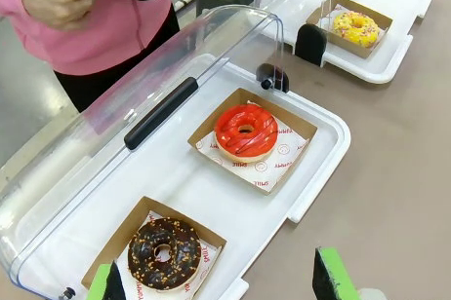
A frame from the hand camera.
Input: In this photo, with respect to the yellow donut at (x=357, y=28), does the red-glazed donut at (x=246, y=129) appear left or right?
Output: Left.
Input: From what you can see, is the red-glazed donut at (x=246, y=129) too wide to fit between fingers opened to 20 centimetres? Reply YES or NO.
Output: NO.
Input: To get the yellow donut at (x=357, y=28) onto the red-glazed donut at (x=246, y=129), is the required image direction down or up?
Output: Down.
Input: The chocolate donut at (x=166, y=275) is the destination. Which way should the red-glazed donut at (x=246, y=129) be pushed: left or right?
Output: Left.
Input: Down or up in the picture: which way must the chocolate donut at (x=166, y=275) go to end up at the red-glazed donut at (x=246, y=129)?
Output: Up.
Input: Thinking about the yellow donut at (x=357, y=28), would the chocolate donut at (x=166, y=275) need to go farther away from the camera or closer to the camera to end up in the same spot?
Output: Farther.
